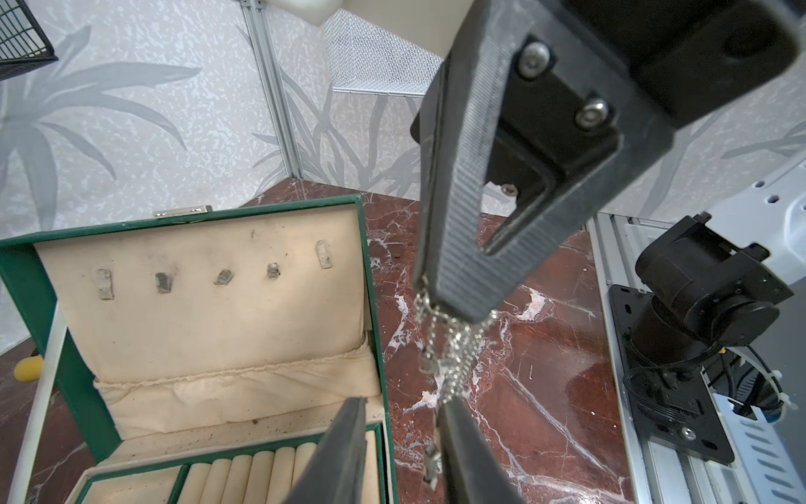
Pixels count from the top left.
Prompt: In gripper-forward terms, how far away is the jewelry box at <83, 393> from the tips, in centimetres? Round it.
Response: 8 centimetres

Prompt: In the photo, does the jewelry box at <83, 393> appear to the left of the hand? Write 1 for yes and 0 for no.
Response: 1

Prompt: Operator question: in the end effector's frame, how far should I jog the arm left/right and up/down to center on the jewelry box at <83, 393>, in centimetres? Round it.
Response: left: 24 centimetres; down: 10 centimetres

